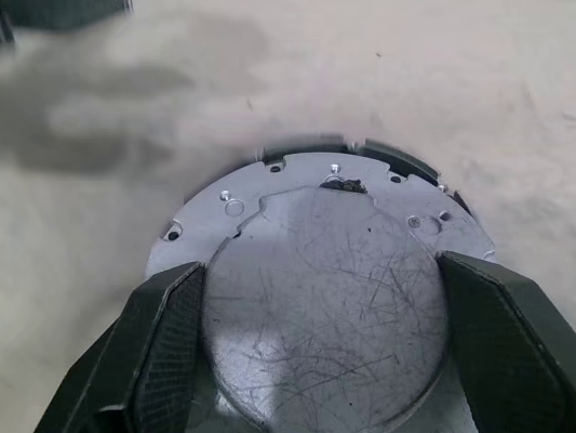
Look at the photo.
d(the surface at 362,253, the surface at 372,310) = 0.5 in
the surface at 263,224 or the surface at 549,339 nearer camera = the surface at 549,339
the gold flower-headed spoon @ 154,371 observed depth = not in frame
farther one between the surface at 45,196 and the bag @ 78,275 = can't see any bag
